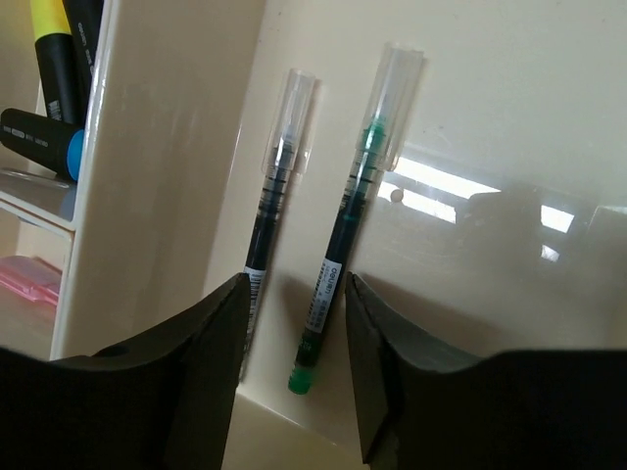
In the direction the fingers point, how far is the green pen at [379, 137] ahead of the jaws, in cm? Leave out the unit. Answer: 4.2
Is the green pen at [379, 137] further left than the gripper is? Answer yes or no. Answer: No
